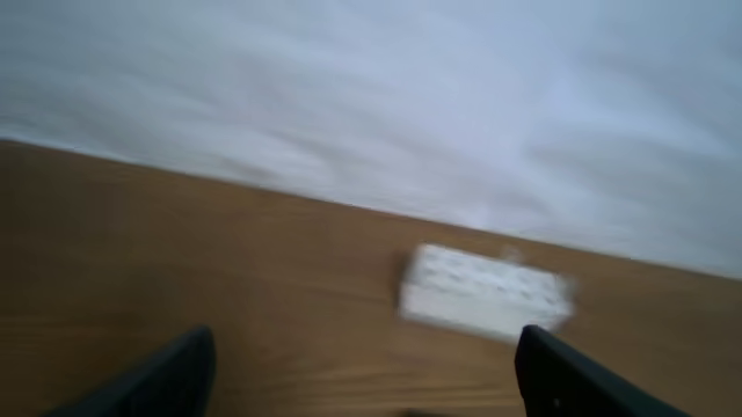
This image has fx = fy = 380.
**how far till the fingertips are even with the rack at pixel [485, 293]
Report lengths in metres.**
0.278 m.

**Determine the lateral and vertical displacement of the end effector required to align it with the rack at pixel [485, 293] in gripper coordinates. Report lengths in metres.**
0.133 m to the right; 0.205 m down.

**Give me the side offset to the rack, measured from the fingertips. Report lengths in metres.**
0.133 m to the right.

